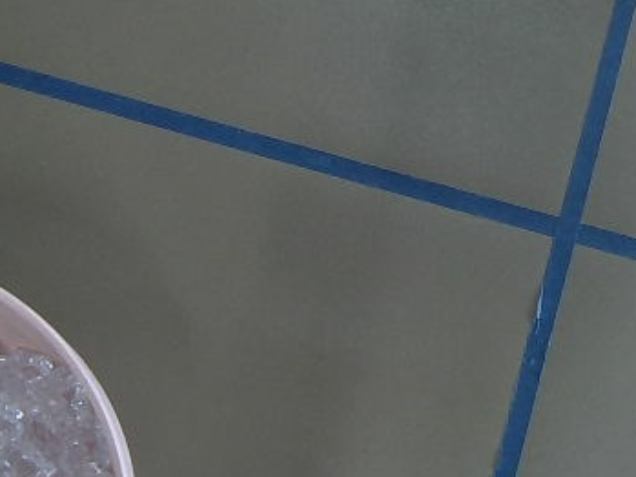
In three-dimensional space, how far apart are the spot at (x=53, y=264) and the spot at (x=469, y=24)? ~228 mm
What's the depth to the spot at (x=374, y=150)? ~401 mm
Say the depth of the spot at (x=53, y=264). ~400 mm
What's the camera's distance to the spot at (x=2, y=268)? ~401 mm
